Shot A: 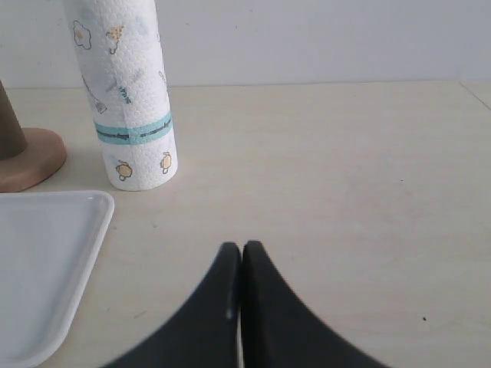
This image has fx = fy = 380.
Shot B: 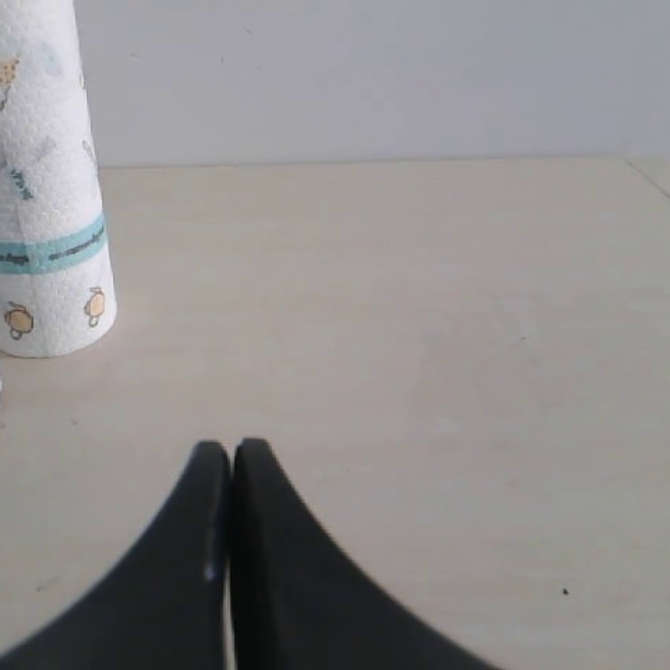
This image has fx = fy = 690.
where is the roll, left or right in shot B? Left.
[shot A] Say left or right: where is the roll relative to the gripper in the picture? Left.
